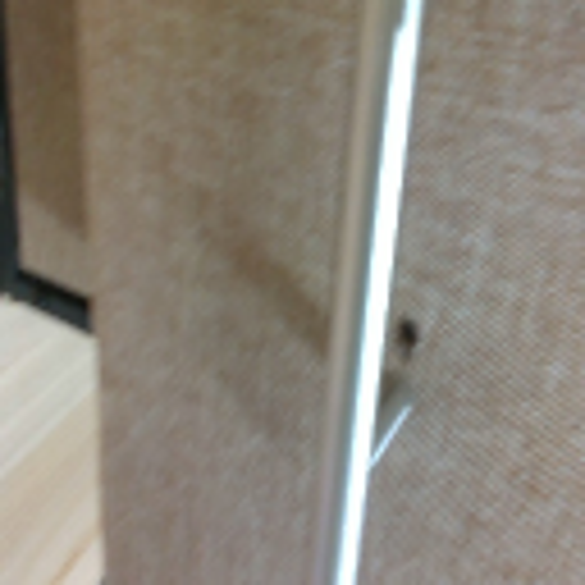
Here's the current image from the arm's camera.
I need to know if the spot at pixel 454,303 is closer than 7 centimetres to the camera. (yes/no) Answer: no
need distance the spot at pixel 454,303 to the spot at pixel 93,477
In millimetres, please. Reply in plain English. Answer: distance from the spot at pixel 454,303 to the spot at pixel 93,477 is roughly 540 millimetres
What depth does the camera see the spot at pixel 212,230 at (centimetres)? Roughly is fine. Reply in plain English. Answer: The spot at pixel 212,230 appears at a camera distance of 16 centimetres.
